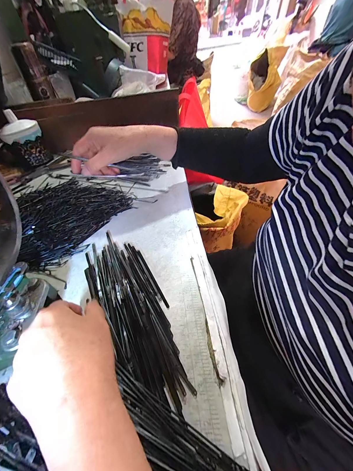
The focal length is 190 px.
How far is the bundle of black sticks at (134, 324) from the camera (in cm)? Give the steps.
Opposite edges: (107, 233), (182, 416)
True size ≈ 25.4 cm
Size in pixels = √((182 − 107)² + (416 − 233)²) = 198 px
Depth = focal length × true size / size in pixels = 190 × 25.4 / 198 = 24.4 cm
